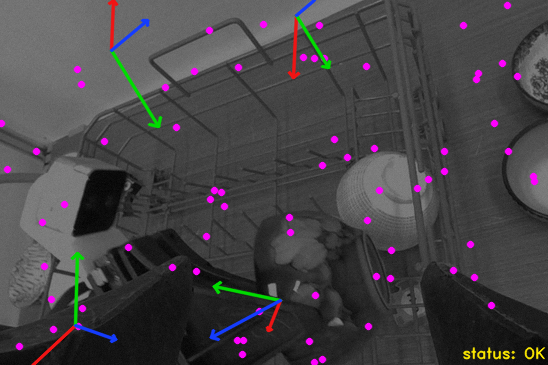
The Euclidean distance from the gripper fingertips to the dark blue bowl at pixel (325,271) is 4.1 in.
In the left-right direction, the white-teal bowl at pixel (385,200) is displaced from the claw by 2.9 in to the right.
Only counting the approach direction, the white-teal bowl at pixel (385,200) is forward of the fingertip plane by 6.9 in.
